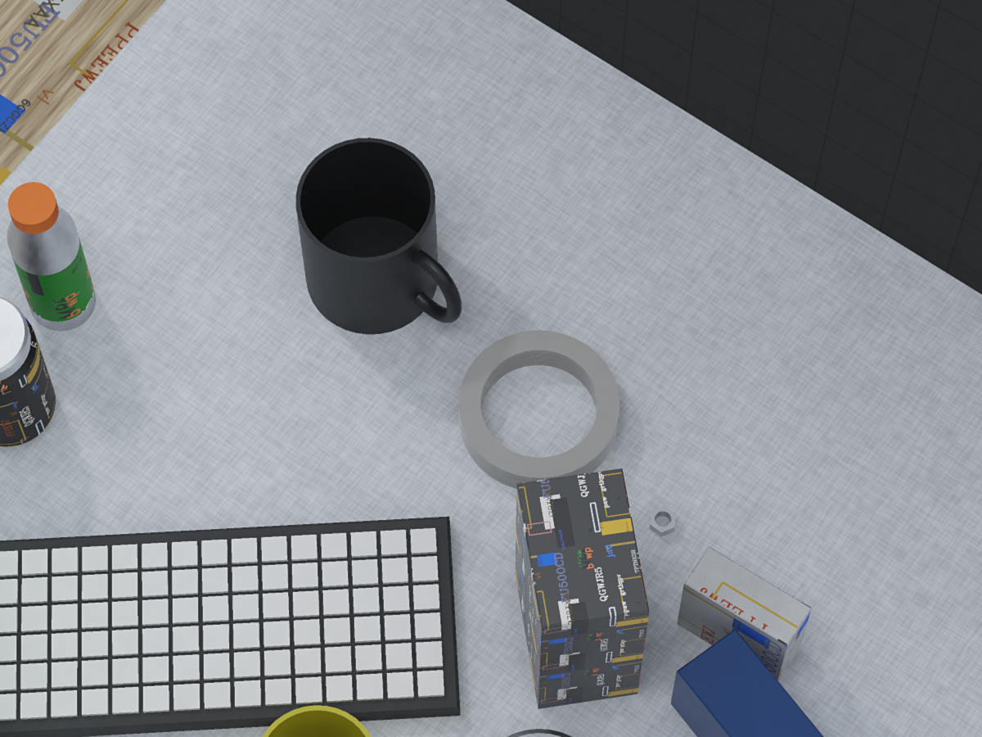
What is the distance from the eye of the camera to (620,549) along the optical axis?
1688mm

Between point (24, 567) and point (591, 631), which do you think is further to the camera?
point (24, 567)

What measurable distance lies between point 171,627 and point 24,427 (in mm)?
165

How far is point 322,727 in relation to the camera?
175.7 centimetres

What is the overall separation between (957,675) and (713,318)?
0.288 metres

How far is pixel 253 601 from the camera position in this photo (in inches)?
71.75

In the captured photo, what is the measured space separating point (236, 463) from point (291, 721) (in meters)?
0.214

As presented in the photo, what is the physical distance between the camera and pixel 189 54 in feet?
6.582

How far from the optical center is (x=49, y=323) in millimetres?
1910

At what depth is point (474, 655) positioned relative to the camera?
1825mm

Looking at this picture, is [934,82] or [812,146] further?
[812,146]

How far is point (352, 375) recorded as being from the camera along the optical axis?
190.5cm

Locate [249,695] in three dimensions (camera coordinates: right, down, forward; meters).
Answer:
(-0.150, 0.203, 1.797)

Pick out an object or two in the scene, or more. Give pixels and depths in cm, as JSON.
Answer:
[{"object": "keyboard", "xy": [227, 627], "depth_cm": 181.5}, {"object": "mug", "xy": [371, 220], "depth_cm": 194.8}]

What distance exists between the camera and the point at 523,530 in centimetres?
170.6

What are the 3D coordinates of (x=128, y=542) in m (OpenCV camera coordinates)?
(-0.231, 0.111, 1.842)

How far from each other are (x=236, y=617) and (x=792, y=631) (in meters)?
0.349

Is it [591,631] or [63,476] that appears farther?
[63,476]
